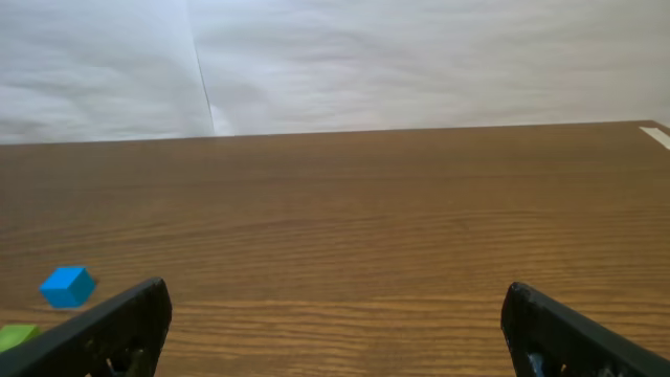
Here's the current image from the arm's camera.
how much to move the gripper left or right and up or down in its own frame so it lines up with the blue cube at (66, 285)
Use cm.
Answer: The in-plane displacement from the gripper axis to the blue cube at (66, 285) amounts to 24.5 cm left and 14.6 cm down.
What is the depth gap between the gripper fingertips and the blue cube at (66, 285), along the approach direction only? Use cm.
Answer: The remaining forward travel before the fingers are even with the blue cube at (66, 285) is 15.3 cm.
